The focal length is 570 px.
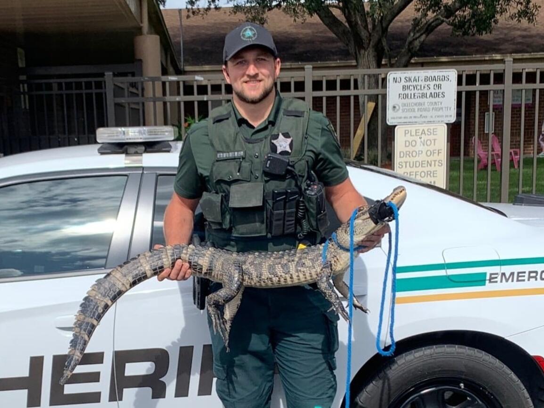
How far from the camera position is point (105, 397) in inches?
94.2

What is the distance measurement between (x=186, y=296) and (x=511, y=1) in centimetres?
1531

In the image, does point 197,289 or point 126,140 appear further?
point 126,140

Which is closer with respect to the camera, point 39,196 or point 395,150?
point 39,196

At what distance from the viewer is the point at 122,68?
7684mm

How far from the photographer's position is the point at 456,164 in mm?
15523

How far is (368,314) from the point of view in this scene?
2.49m

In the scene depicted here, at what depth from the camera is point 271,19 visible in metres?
23.1

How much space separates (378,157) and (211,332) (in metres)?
4.34

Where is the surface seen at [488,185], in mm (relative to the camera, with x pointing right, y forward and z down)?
(2224, 5919, -191)

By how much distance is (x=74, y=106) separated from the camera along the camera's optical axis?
7374 mm

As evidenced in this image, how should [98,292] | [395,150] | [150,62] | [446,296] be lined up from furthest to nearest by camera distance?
[150,62] → [395,150] → [446,296] → [98,292]

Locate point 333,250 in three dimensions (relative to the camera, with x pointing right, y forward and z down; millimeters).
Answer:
(221, 2059, 169)

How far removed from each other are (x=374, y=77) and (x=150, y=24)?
509 centimetres

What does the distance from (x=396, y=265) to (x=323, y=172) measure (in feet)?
1.89

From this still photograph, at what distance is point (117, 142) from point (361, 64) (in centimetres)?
1319

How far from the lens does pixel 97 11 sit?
21.2ft

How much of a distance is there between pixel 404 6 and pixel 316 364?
13881 mm

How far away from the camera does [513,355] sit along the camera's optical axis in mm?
2617

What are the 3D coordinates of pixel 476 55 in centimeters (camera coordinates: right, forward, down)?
(620, 1748, -450)

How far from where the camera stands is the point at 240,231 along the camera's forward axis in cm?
212

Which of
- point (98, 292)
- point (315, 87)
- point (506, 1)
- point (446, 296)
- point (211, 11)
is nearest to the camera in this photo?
point (98, 292)

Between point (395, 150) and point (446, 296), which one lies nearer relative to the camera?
point (446, 296)
